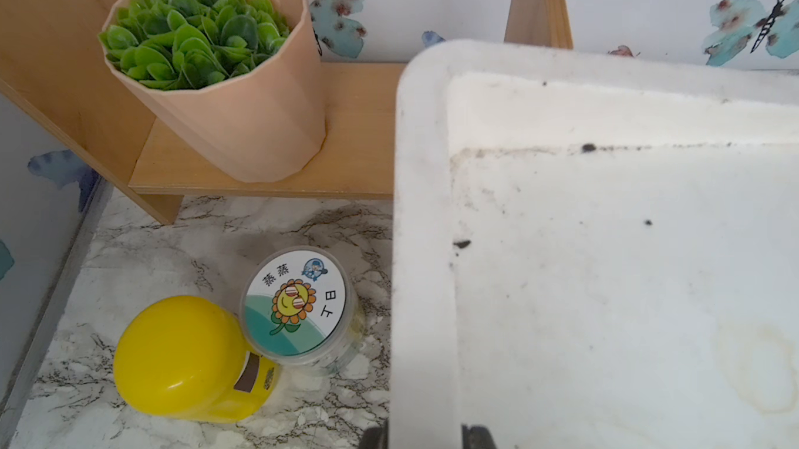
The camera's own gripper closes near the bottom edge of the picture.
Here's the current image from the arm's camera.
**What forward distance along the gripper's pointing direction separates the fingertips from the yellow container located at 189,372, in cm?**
11.7

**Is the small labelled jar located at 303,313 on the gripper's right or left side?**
left

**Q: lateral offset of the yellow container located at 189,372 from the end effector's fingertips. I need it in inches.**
left by 5.6

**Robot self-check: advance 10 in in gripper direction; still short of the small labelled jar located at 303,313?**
no

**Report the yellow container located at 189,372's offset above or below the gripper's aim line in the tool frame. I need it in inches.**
down by 4.0

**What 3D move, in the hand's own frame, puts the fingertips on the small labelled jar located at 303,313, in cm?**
left by 8.3; down by 9.8; forward by 16.4

